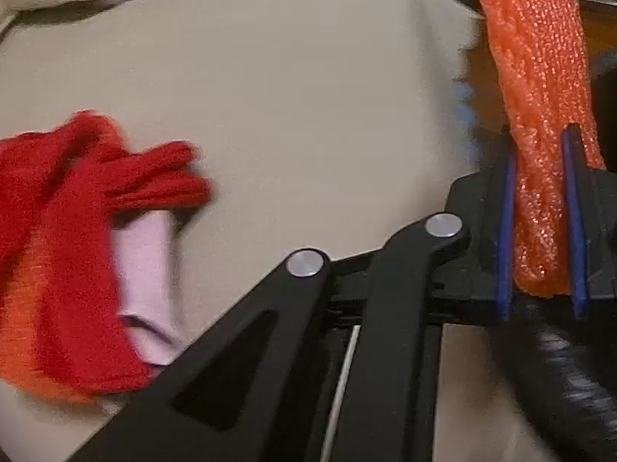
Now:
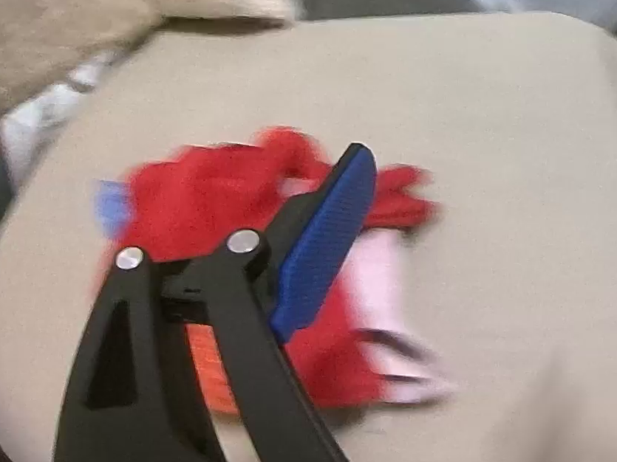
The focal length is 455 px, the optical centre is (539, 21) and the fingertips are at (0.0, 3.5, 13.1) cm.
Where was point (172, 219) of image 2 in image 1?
out of view
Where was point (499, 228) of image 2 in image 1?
[274, 203]
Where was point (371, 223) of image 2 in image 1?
[137, 205]
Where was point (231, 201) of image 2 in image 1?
[22, 189]
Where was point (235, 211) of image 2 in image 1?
[25, 199]
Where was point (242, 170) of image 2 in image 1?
[32, 158]
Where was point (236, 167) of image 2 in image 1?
[28, 155]
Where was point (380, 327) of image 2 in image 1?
[133, 313]
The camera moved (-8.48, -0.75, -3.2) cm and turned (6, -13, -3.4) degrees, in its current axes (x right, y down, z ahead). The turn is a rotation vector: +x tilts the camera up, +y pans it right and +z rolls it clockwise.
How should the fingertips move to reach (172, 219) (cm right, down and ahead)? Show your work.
Same point in image 1: out of view, so can't triangulate
Depth by eye ≈ 14.6 cm
Right of the camera ≈ -17.4 cm
Down from the camera ≈ 9.4 cm
Offset = (right, down, depth) - fingertips = (-17.4, 9.4, 14.6) - (0.0, 3.5, 13.1) = (-17.4, 5.9, 1.5) cm
Between the fingers? no
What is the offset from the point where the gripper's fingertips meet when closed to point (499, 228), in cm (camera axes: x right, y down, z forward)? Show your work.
Same point in image 1: (274, 203)
Lens distortion: too large to triangulate
Depth by eye ≈ 26.6 cm
Right of the camera ≈ -2.5 cm
Down from the camera ≈ 13.1 cm
Offset = (right, down, depth) - fingertips = (-2.5, 13.1, 26.6) - (0.0, 3.5, 13.1) = (-2.5, 9.6, 13.5) cm
Between the fingers? no
